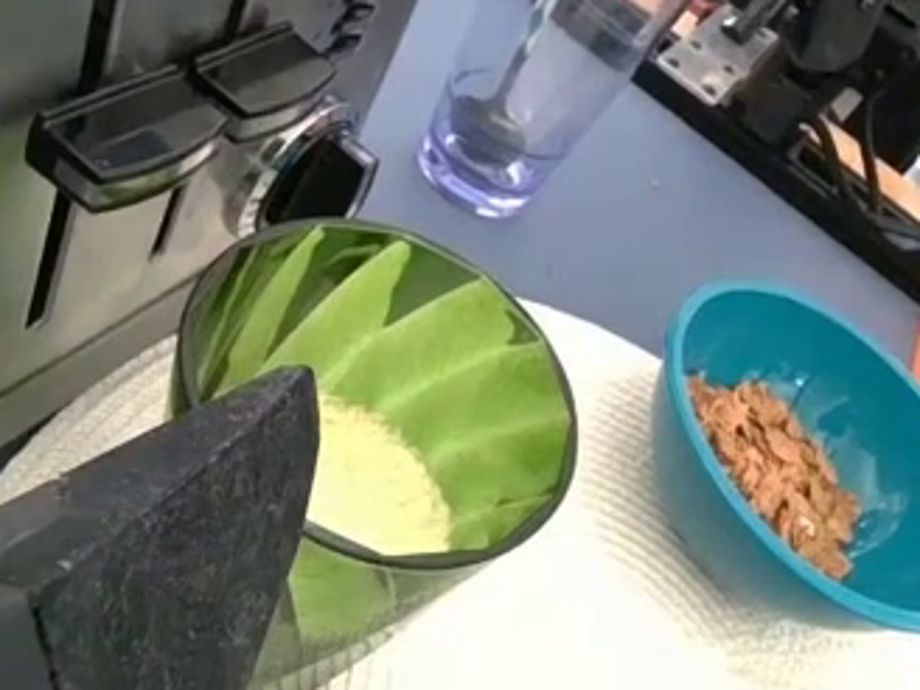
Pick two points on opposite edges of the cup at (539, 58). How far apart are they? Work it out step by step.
Actual size ~ 7.4 cm
Opposite edges: (472, 8), (605, 107)
Size in the image = sqrt((605 - 472)**2 + (107 - 8)**2) = 166 px
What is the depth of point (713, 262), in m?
0.527
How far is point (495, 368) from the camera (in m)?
0.237
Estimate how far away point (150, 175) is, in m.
0.175
